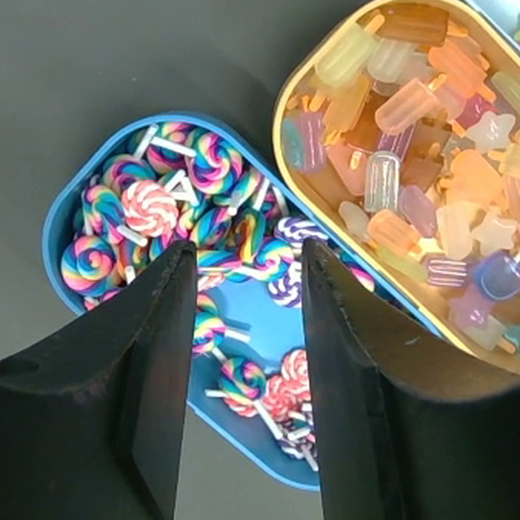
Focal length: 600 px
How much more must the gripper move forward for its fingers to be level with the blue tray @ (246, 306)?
2.4 in.
